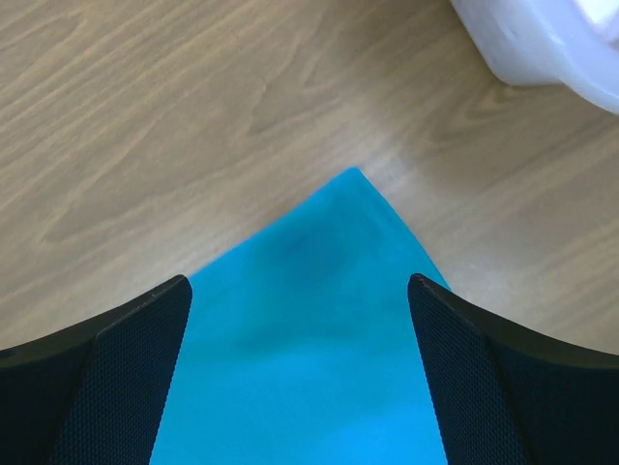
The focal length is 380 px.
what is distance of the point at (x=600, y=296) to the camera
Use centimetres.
I'd estimate 20.5 centimetres.
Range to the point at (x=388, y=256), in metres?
Its depth is about 0.209 metres.
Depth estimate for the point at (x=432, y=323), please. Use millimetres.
About 119 millimetres.
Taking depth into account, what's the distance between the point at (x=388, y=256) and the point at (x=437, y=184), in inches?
They're about 1.9 inches apart.
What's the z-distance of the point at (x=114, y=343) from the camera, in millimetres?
93 millimetres, roughly.
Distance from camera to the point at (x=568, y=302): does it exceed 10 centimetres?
Yes.
